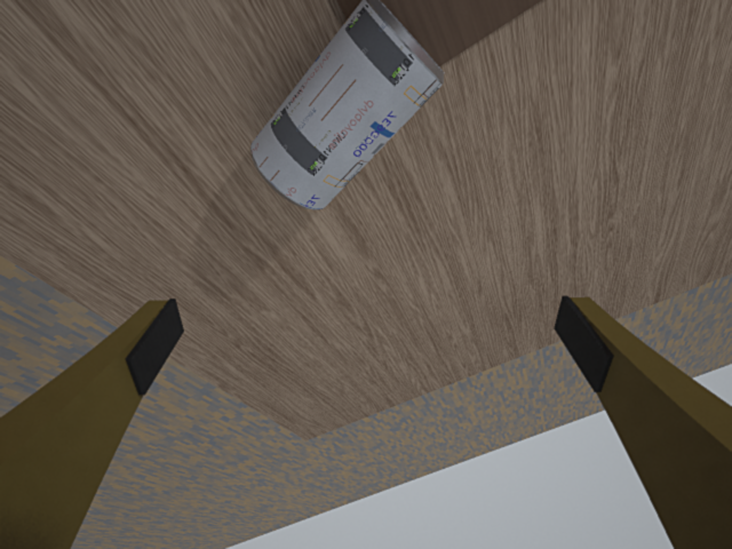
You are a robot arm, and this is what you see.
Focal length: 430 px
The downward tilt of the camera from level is 41 degrees.
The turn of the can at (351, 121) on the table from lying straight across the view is 46 degrees.
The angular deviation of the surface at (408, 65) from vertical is 82 degrees.
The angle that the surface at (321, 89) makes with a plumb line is 32 degrees.
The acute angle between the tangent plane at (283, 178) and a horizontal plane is 28 degrees.
